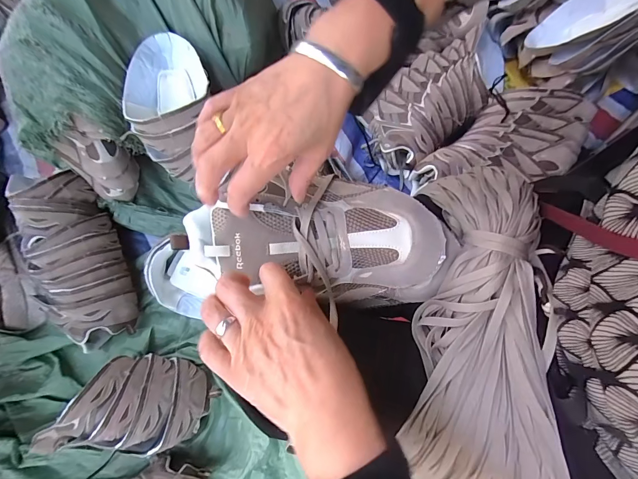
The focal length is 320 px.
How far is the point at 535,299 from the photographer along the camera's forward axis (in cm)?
27.5

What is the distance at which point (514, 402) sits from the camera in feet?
0.84

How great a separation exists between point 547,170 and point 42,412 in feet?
4.18

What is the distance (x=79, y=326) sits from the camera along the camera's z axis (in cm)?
67.9

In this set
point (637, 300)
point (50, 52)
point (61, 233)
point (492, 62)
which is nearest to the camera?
point (637, 300)

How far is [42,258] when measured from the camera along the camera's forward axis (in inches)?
27.44

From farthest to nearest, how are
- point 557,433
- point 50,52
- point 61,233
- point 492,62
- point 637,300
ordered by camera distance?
point 492,62 > point 61,233 > point 50,52 > point 557,433 > point 637,300

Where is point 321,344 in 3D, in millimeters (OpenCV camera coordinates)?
(2, 71, 216)

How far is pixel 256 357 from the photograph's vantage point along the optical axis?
21.5 centimetres

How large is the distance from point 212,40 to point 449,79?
22.56 inches

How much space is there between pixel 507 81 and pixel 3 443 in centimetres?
151.0

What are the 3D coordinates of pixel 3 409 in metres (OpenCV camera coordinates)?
(-0.739, 0.397, 0.740)

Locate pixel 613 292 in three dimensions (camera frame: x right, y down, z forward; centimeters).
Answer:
(17.8, 3.2, 19.2)

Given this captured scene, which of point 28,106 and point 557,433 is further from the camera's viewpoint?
point 28,106

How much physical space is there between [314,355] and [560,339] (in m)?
0.20

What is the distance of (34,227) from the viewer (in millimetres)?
695

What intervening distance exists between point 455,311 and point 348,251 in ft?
0.35

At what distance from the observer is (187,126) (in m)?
0.65

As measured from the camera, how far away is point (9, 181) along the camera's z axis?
2.659 feet

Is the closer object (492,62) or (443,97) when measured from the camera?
(443,97)

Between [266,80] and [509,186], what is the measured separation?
254mm

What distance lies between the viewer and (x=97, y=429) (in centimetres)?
57.3

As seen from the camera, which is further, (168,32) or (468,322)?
(168,32)
